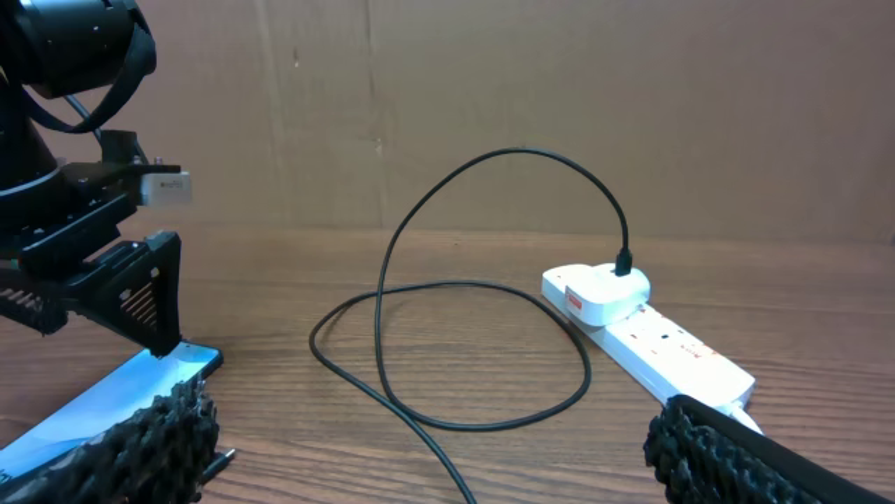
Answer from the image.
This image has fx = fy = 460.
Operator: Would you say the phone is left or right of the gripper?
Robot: Left.
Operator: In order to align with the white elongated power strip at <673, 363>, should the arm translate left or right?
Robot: Right.
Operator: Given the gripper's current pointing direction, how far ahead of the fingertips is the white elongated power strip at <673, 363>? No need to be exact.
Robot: 20 cm.
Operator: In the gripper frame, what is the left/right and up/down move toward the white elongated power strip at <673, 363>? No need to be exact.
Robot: 17 cm right, 14 cm down.
